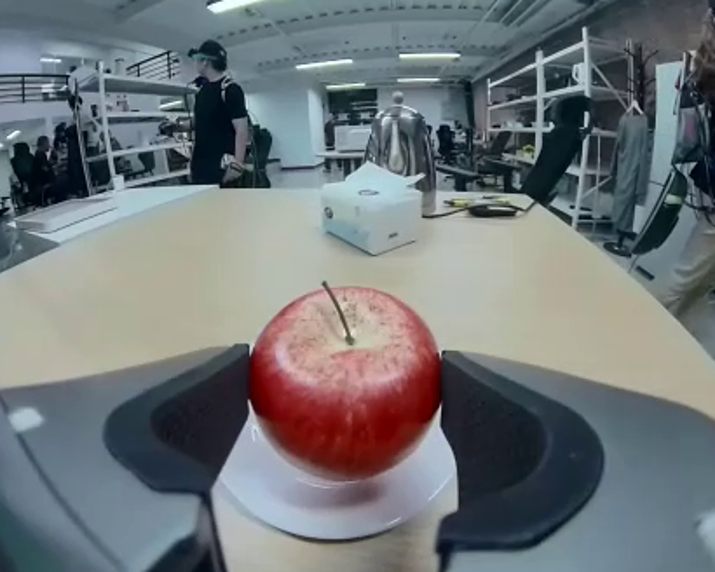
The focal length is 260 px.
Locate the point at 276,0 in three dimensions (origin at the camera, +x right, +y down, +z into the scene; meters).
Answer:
(-1.035, -3.546, 2.020)

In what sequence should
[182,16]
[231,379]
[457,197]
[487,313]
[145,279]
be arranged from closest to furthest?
[231,379] < [487,313] < [145,279] < [457,197] < [182,16]

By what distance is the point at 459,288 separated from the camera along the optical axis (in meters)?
0.27

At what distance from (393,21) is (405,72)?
138.8cm

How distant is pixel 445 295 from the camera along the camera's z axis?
264mm

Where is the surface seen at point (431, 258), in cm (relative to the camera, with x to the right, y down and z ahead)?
(9.5, -3.3, 33.2)

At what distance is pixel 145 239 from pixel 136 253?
0.07 meters

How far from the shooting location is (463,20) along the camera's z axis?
241.5cm

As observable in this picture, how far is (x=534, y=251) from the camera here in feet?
1.08

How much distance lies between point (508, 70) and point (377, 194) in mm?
5683

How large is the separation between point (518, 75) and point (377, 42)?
2716 millimetres

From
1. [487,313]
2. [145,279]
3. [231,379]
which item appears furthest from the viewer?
[145,279]

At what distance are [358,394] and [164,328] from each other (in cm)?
23.6

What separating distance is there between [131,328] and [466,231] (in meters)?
0.46

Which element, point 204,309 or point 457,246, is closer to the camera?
point 204,309

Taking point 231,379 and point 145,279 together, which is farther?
point 145,279

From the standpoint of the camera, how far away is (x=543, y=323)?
0.21 metres

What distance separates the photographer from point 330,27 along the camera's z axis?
106.18 inches

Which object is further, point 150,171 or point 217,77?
point 150,171

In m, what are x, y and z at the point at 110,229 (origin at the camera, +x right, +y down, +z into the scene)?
(-0.592, -0.103, 0.479)

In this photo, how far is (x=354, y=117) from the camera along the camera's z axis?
4.45 m

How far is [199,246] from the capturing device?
389 millimetres

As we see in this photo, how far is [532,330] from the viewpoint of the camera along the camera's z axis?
209 mm
